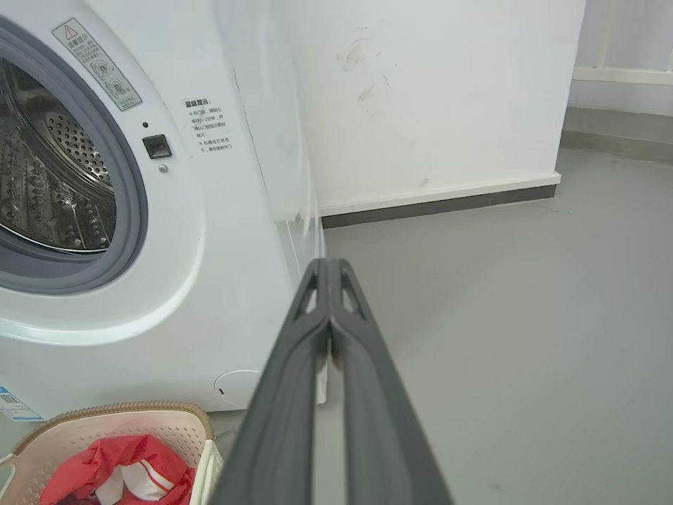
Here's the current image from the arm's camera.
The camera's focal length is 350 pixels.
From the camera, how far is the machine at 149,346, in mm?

The machine at 149,346 sits about 483 mm away.

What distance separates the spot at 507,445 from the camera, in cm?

It's roughly 50.9 cm from the lens.

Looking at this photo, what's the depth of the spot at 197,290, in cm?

The camera is 42.1 cm from the spot at 197,290.

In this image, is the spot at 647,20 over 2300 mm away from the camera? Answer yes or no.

no

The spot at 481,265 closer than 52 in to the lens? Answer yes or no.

yes

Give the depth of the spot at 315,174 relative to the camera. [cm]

Somewhere near 97.8 cm.

